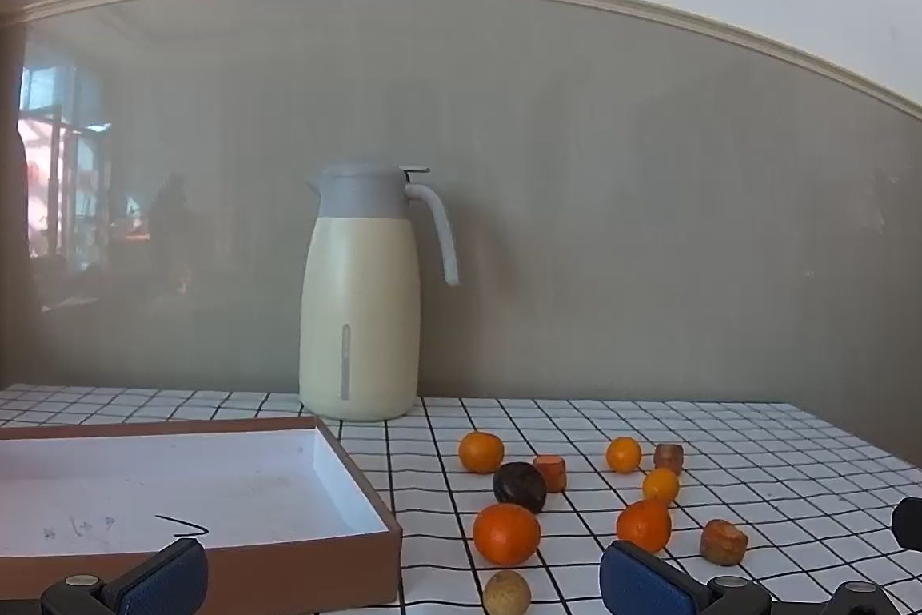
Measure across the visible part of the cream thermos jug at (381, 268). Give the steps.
Real size ≈ 26.8 cm
Opposite edges: (373, 419), (387, 166)
Apparent size = √((387 − 373)² + (419 − 166)²) = 253 px
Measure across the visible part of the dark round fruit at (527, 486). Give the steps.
Real size ≈ 4.2 cm
Opposite edges: (494, 475), (546, 493)
Apparent size = √((546 − 494)² + (493 − 475)²) = 55 px
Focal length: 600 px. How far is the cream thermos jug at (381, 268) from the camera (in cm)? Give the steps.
Distance = focal length × real size ÷ apparent size = 600 × 26.8 ÷ 253 = 63.6 cm
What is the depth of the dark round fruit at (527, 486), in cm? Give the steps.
Distance = focal length × real size ÷ apparent size = 600 × 4.2 ÷ 55 = 45.8 cm
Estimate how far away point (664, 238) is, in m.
0.746
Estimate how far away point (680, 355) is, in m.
0.786
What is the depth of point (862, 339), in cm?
79.7
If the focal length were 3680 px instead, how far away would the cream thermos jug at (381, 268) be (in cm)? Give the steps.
Distance = focal length × real size ÷ apparent size = 3680 × 26.8 ÷ 253 = 389.8 cm
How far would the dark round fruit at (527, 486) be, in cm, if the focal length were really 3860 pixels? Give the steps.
Distance = focal length × real size ÷ apparent size = 3860 × 4.2 ÷ 55 = 294.8 cm
